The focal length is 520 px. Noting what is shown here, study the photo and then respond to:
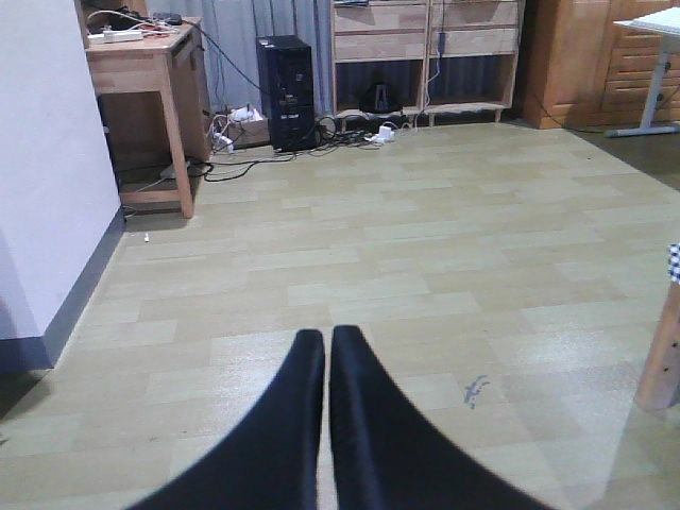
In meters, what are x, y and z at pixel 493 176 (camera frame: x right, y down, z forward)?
(0.828, -0.296, 2.672)

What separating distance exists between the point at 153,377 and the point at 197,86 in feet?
6.08

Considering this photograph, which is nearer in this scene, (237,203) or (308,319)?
(308,319)

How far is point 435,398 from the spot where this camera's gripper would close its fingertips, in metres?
1.30

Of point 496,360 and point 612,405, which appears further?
point 496,360

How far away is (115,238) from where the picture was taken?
2098 millimetres

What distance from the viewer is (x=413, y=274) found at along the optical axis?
1.86 metres

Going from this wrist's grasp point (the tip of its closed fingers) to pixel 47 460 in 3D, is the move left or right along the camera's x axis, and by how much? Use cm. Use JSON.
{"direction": "left", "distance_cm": 65.1}

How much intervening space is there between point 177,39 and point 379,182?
114.2 cm

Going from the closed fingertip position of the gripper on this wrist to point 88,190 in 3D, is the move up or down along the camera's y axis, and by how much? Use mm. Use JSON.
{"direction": "up", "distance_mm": 188}

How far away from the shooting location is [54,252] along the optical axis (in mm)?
1564

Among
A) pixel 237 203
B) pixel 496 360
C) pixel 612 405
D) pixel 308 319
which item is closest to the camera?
pixel 612 405

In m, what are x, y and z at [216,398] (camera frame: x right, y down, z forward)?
(-0.295, 0.424, 1.361)

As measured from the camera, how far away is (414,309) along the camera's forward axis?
5.494 ft

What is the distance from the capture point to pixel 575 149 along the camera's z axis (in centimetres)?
300.7

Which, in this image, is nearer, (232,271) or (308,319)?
(308,319)

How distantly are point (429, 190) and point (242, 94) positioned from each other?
1677 millimetres

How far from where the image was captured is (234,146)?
316.5cm

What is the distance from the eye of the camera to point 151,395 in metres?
1.38

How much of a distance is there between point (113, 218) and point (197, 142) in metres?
0.96

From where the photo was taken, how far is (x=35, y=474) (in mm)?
1182

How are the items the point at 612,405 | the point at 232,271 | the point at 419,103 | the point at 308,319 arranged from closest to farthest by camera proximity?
the point at 612,405, the point at 308,319, the point at 232,271, the point at 419,103

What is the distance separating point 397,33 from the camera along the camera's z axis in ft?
10.40

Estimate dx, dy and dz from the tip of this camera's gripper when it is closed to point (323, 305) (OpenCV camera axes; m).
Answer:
(-0.022, 0.200, 1.589)

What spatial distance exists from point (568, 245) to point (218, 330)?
134.0 cm

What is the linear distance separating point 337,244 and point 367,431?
1996 mm

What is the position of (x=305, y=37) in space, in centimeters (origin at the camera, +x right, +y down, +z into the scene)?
(-16.4, -130.1, 345.9)
